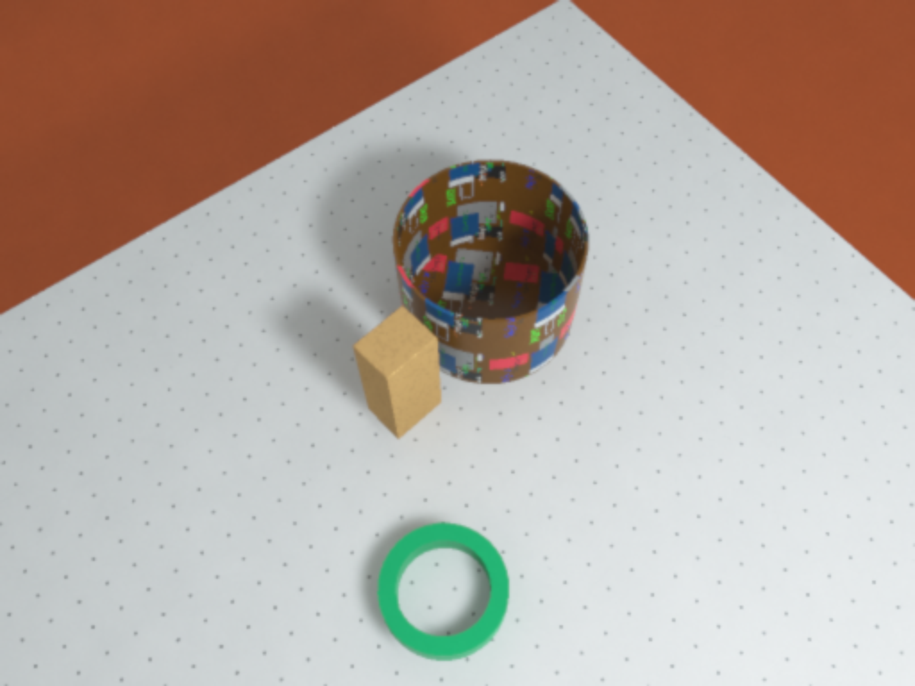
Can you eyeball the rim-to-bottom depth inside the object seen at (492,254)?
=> roughly 11.7 centimetres
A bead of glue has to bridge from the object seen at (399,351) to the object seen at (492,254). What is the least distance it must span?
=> roughly 1.7 centimetres
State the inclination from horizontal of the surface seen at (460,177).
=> roughly 89°
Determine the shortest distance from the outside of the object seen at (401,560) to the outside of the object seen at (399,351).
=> roughly 8.9 centimetres
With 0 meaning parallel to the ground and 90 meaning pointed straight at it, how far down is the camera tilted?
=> roughly 62°
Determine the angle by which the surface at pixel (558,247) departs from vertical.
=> roughly 1°
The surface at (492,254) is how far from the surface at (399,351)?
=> roughly 22.4 centimetres
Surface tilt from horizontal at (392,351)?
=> roughly 0°
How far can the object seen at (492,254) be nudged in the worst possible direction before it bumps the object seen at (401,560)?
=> roughly 13.9 centimetres
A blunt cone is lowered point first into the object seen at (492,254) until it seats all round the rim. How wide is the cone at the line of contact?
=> roughly 15.9 centimetres
